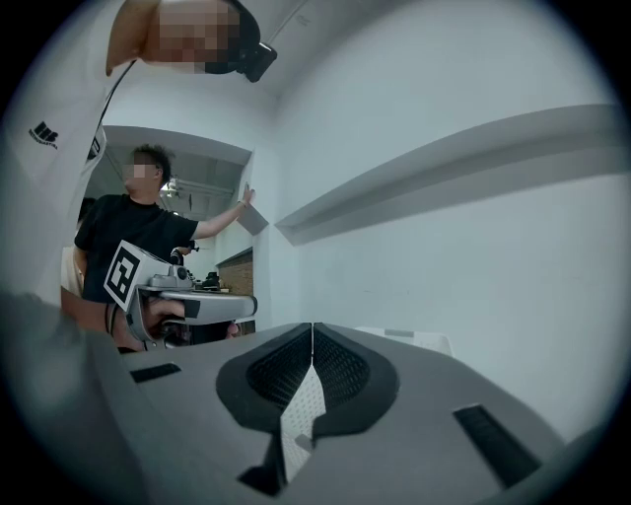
**How far is point <293, 270> from me, looking through this camera? (in centimeters) Number only.**
107.0

**need distance point <293, 270> to point <381, 210>
(in centimeters) Number only.**
72.5

**How much distance lies between point <387, 258> and point <230, 244>, point to point? (in centimeters) Number only.**
277.8

**distance camera point <381, 210>
(in centimeters) Number only.**
58.2

**Estimate how far from the lens point <230, 244> is. (in centimeters) Number only.**
258.9

**So how far is point <304, 266> from point <280, 284>? (in centimeters) Number only.**
20.8

